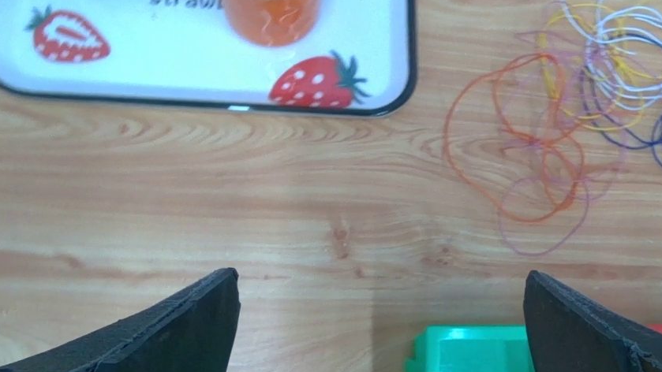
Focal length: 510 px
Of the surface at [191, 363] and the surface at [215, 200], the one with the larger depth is the surface at [215, 200].
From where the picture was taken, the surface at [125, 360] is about 8.6 cm away.
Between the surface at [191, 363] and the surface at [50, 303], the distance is 35.2 cm.
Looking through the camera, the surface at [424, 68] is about 47.9 cm away.
